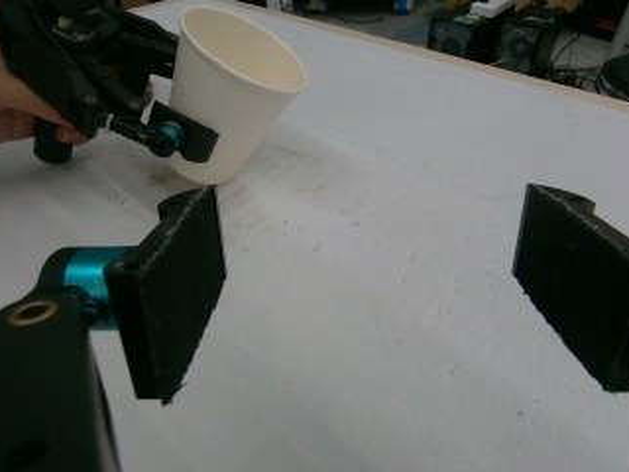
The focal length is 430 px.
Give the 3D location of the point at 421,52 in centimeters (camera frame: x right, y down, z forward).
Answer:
(12.4, -21.1, 48.4)

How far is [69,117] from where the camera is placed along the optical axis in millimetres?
235

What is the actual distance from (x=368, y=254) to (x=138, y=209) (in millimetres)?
155

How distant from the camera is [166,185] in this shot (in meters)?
0.306

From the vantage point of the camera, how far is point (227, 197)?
0.293 m

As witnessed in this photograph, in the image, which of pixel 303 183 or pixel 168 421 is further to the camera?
pixel 303 183

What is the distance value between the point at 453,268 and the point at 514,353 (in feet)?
0.188

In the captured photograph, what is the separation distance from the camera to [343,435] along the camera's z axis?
0.571ft

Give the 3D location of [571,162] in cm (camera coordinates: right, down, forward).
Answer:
(19.5, -5.6, 31.4)

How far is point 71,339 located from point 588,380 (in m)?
0.208

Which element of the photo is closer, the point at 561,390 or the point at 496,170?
the point at 561,390

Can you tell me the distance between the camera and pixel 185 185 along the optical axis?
0.305 m

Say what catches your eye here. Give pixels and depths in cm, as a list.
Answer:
- cup (234, 87): 24.1 cm

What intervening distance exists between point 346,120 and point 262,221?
0.472 ft

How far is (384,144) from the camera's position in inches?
13.31

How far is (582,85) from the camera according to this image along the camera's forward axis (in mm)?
1763

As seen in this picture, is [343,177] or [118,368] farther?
[343,177]

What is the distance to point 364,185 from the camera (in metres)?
0.299
